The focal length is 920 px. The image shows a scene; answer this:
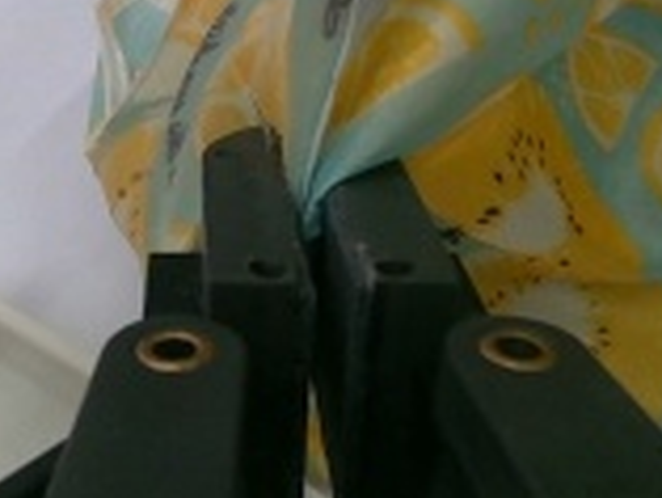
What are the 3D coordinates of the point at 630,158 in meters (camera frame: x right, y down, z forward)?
(0.049, -0.016, 0.161)

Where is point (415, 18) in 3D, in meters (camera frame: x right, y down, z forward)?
(0.010, -0.028, 0.111)

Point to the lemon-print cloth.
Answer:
(651,69)

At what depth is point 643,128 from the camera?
0.16 metres

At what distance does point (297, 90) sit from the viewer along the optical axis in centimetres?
11.6

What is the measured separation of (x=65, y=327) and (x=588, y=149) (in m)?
0.16

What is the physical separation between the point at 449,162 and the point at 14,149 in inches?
8.18

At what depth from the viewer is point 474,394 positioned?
2.77 inches

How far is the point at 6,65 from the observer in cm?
32.7

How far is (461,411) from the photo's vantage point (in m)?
0.07

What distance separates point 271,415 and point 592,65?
3.85 inches

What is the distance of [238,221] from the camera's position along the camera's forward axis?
93 millimetres

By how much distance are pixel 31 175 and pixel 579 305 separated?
192 millimetres

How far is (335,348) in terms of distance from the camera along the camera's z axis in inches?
3.52

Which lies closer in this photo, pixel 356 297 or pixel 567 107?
pixel 356 297

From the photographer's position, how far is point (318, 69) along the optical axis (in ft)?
0.37
